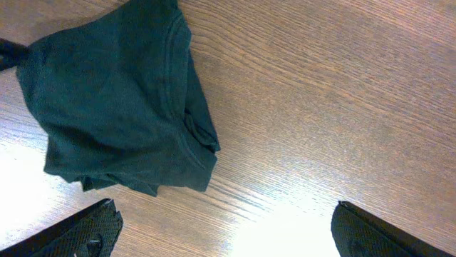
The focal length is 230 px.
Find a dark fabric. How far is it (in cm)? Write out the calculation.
Pixel: (115, 96)
Edges: (95, 21), (138, 190)
Span in pixels = √((138 − 95)² + (190 − 21)²) = 174 px
True span ≈ 19.5 cm
Depth = focal length × true span ÷ span in pixels = 230 × 19.5 ÷ 174 = 25.8 cm
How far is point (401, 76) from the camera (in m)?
0.269
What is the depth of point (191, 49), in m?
0.265
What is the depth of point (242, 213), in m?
0.286
